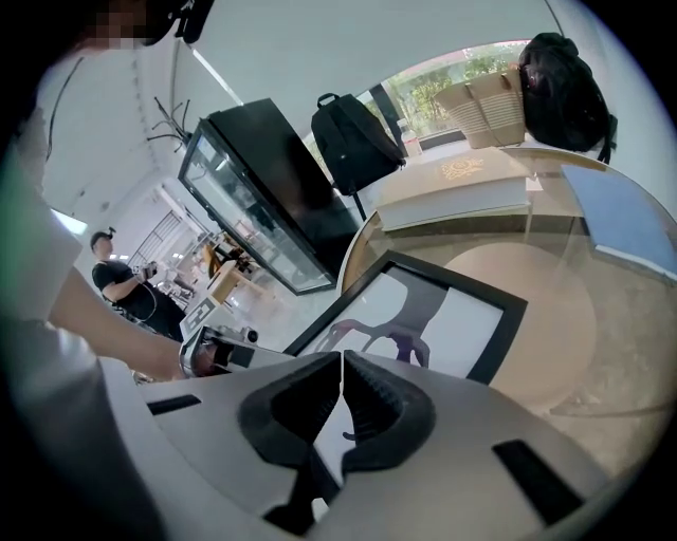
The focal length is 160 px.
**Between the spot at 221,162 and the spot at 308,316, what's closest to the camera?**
The spot at 221,162.

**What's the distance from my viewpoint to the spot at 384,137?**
59.6cm.

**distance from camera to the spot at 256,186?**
58.9cm.

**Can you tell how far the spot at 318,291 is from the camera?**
108.4cm.

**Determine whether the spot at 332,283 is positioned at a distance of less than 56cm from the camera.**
No.

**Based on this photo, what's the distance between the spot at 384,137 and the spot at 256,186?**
61.3cm.

